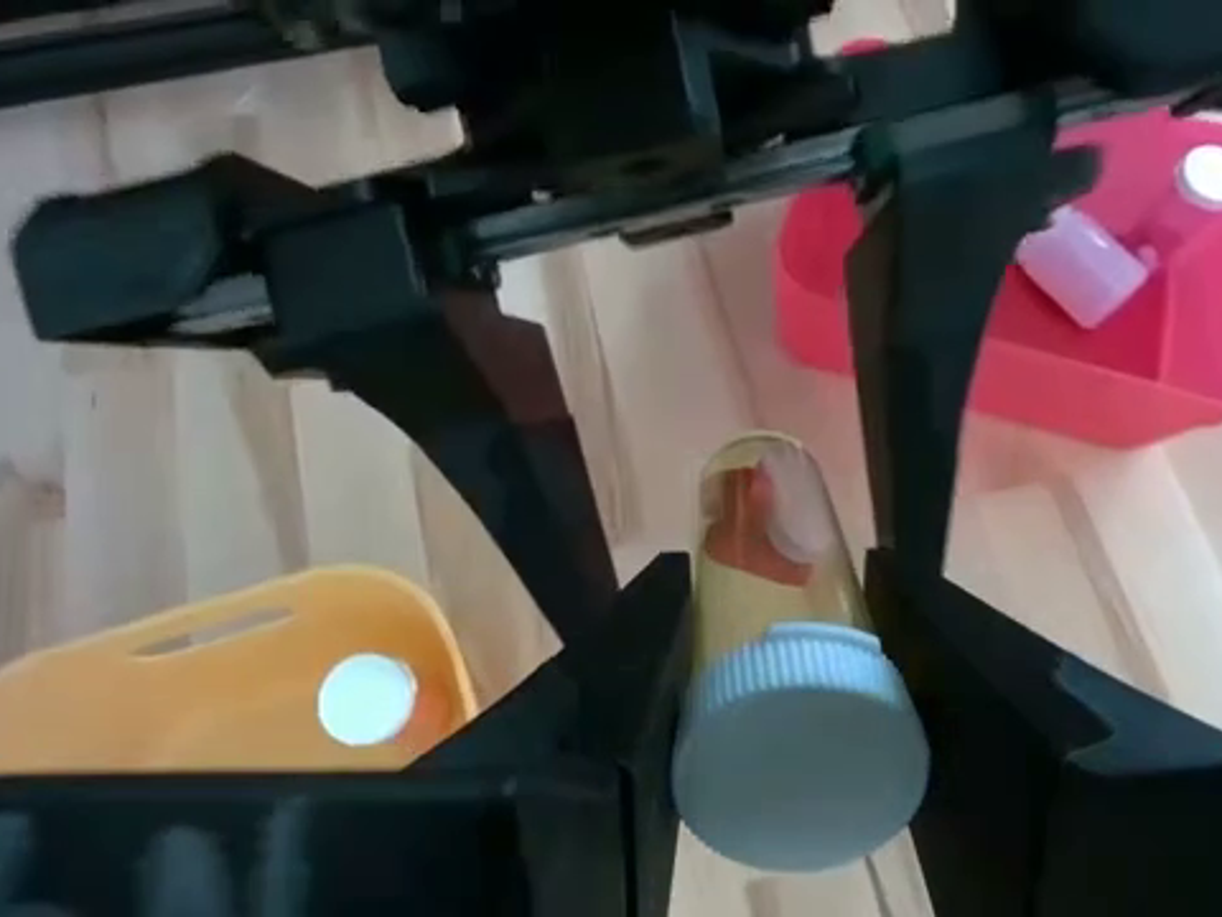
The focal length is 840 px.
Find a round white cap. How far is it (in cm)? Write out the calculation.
Pixel: (367, 691)
Opposite edges: (319, 699), (413, 699)
Span in pixels = 413 - 319 = 94 px
True span ≈ 2.7 cm
Distance = focal length * true span / span in pixels = 840 * 2.7 / 94 = 24.1 cm
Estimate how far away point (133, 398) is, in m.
0.339
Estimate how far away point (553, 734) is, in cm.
6.3
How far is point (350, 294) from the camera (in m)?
0.115
